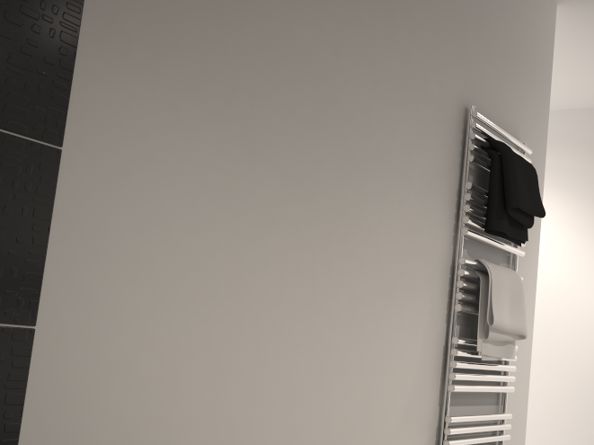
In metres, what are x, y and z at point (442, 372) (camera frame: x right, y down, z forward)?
(0.43, 0.44, 2.32)

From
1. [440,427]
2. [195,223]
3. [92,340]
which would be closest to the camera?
[92,340]

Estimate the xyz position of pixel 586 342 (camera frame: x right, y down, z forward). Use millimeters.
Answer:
(1492, 616, 4053)

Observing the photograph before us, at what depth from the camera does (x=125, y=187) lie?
4.48ft

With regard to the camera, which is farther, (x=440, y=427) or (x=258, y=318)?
(x=440, y=427)

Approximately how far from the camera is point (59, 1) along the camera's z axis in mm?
1257

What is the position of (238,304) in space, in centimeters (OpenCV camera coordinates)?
(-12, 16, 160)

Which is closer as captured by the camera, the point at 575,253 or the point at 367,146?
the point at 367,146

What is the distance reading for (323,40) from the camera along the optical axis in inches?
72.0

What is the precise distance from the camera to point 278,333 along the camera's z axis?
5.58 feet

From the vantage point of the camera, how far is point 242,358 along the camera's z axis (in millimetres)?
1608

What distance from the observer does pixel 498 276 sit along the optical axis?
8.01 feet

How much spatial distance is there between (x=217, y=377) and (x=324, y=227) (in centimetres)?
46

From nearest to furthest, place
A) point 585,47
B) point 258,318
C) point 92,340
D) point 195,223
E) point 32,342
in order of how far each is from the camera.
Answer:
point 32,342
point 92,340
point 195,223
point 258,318
point 585,47

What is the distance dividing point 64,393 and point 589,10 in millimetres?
2621

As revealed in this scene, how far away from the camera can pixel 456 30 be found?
2383mm

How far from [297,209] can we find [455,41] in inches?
36.6

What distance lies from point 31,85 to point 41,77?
0.02 m

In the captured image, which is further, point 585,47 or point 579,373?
point 579,373

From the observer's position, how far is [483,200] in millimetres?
2545

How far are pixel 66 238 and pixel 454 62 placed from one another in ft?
4.82

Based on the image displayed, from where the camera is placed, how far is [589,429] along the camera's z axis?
13.0 ft

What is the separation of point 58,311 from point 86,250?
109 mm
